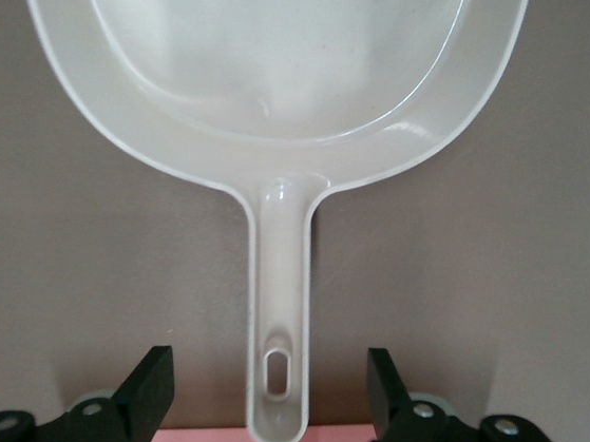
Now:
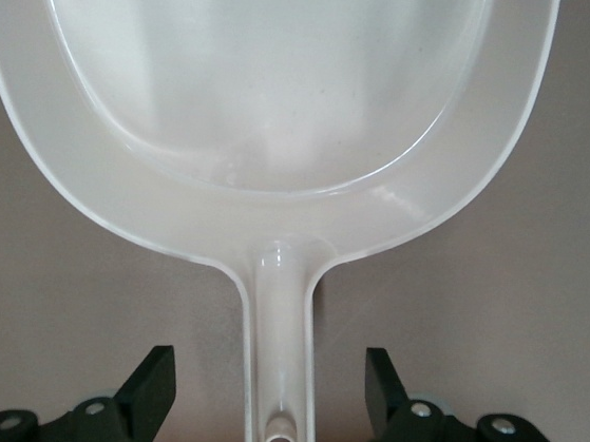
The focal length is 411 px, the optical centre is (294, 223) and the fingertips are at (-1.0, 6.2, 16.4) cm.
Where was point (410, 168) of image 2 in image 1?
[399, 119]
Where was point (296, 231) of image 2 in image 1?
[296, 169]
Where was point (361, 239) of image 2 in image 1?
[355, 174]
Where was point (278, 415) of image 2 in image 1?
[276, 333]
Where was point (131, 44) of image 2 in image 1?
out of view
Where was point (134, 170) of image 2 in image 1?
[151, 112]
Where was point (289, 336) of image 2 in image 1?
[288, 261]
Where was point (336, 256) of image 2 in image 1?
[332, 186]
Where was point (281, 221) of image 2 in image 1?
[283, 162]
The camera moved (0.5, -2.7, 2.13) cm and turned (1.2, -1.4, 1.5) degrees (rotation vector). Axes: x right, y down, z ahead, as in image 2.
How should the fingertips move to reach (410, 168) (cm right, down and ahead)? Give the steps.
Same point in image 1: (399, 119)
Lens distortion: small
Corrected for the turn = (399, 119) rotated by (-1.2, 1.4, -1.5) degrees = (407, 125)
Parallax in y = 125 - 168 = -43 px
Pixels from centre = 125 - 223 = -98 px
Depth = (focal length * move down - pixels from centre * move ahead) / parallax = (411 * (-2.7) - (-98) * 2.13) / (-43) = (-1109.7 - (-208.74)) / (-43) = -900.96 / (-43) = 21.0 cm
Right of the camera = (x - centre x) * depth / focal length = (410 - 294) * 21.0 / 411 = 5.9 cm
Down from the camera = (y - centre y) * depth / focal length = (168 - 223) * 21.0 / 411 = -2.8 cm
From the fingertips = (right, down, depth) - fingertips = (5.9, -2.8, 21.0) - (-1.0, 6.2, 16.4) = (6.9, -9.0, 4.6) cm
If I closed now, would that point be between the fingertips? no
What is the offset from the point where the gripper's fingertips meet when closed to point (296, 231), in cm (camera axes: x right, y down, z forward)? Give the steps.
Same point in image 1: (296, 169)
Lens distortion: small
Corrected for the turn = (296, 169) rotated by (-1.2, 1.4, -1.5) degrees = (305, 178)
Parallax in y = 178 - 231 = -53 px
Pixels from centre = 178 - 223 = -45 px
Depth = (focal length * move down - pixels from centre * move ahead) / parallax = (411 * (-2.7) - (-45) * 2.13) / (-53) = (-1109.7 - (-95.85)) / (-53) = -1013.85 / (-53) = 19.1 cm
Right of the camera = (x - centre x) * depth / focal length = (296 - 294) * 19.1 / 411 = 0.1 cm
Down from the camera = (y - centre y) * depth / focal length = (231 - 223) * 19.1 / 411 = 0.4 cm
From the fingertips = (right, down, depth) - fingertips = (0.1, 0.4, 19.1) - (-1.0, 6.2, 16.4) = (1.1, -5.8, 2.7) cm
If I closed now, would that point be between the fingertips? no
